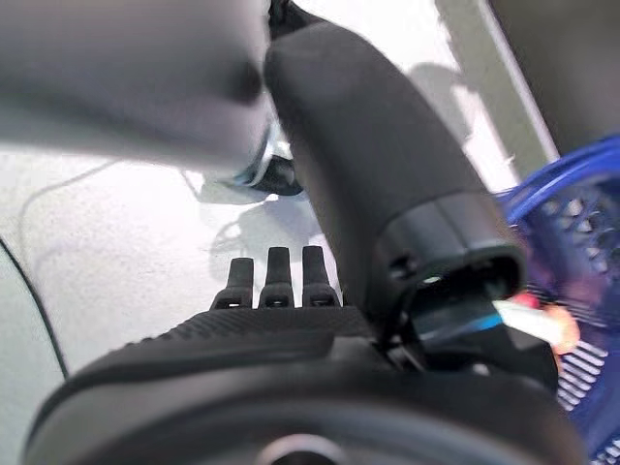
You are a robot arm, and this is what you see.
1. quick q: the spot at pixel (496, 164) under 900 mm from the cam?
yes
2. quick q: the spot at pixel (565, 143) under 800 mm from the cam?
yes
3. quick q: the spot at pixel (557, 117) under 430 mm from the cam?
no
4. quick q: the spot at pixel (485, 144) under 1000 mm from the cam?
yes
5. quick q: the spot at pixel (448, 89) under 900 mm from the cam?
yes
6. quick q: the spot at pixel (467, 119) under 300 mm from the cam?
no
